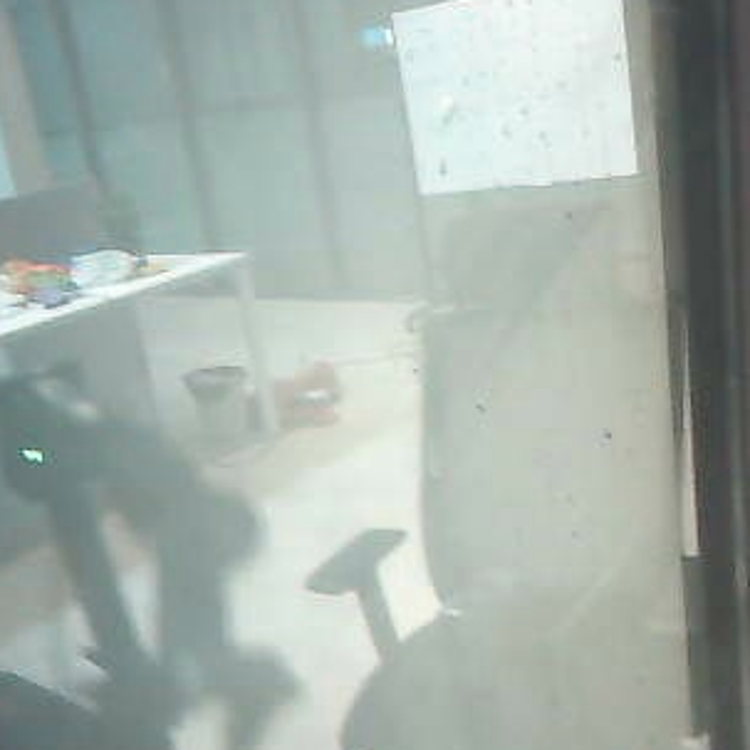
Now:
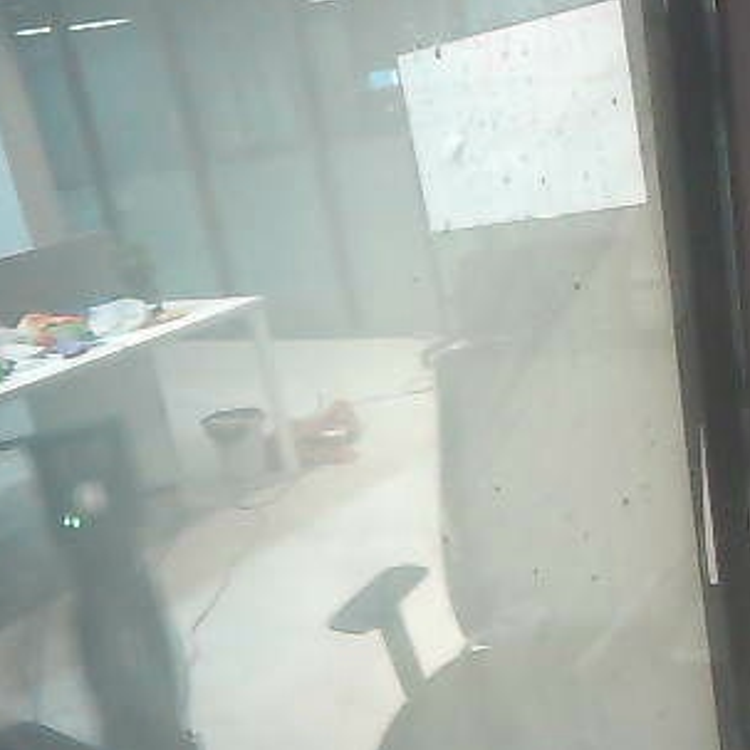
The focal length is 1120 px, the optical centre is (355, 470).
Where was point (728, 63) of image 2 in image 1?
[730, 33]
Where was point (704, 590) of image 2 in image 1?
[683, 562]
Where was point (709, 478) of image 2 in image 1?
[691, 454]
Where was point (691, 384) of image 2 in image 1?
[678, 359]
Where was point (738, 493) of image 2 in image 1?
[720, 470]
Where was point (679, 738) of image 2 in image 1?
[649, 710]
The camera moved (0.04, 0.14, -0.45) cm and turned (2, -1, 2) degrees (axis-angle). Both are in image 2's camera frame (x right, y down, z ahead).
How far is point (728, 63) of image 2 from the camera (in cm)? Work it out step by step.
Match in image 1: (730, 33)
Lens distortion: small
Without the rotation = (730, 33) rotated by (-2, 1, -2) degrees = (732, 62)
Shift in x = 732 - 728 = 4 px, too small to triangulate
Depth ≈ 67.9 cm
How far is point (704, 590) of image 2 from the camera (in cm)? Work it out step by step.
Match in image 1: (683, 562)
Lens distortion: small
Without the rotation = (683, 562) rotated by (-2, 1, -2) degrees = (709, 590)
Shift in x = 709 - 704 = 5 px, too small to triangulate
Depth ≈ 82.8 cm
